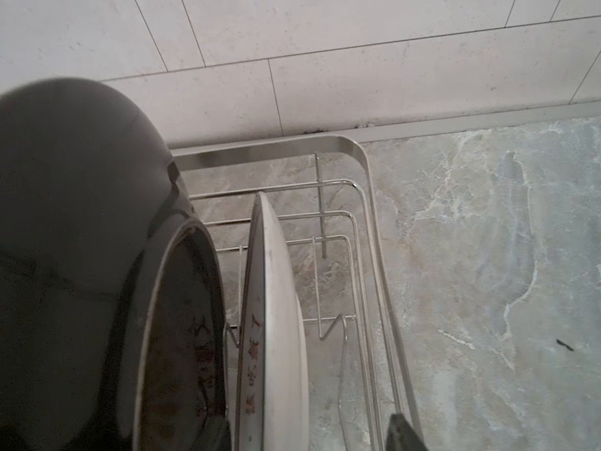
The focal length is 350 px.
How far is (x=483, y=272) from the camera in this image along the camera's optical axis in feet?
0.931

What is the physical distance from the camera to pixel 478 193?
319 millimetres

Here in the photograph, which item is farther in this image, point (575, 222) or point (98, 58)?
point (98, 58)

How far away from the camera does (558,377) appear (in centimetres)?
24.2

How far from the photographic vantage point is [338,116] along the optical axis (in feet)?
1.282

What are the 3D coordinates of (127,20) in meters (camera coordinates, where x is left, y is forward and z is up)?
(0.147, 0.304, 0.163)

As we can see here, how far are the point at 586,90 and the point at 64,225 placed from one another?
0.475 metres

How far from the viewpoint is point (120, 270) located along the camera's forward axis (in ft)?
0.309

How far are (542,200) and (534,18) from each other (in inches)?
5.82

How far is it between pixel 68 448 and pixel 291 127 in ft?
1.194

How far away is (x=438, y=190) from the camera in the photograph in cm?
32.6

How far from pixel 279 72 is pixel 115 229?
0.947ft

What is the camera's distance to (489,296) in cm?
27.4

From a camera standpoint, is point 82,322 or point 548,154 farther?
point 548,154

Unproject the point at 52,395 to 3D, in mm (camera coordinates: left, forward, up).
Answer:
(50, 69, -32)

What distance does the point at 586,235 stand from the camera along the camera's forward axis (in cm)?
28.9

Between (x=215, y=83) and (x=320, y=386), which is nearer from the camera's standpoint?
(x=320, y=386)
